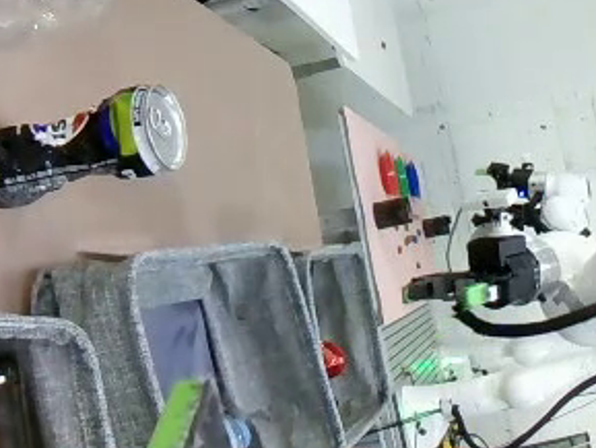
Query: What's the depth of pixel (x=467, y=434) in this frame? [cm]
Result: 218.0cm
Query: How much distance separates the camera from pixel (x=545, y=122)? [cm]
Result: 334.2cm
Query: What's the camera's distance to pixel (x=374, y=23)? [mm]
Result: 2487mm
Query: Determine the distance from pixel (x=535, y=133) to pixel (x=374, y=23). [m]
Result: 1.242m
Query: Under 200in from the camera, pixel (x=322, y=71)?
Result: yes
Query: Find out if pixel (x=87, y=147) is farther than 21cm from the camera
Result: yes
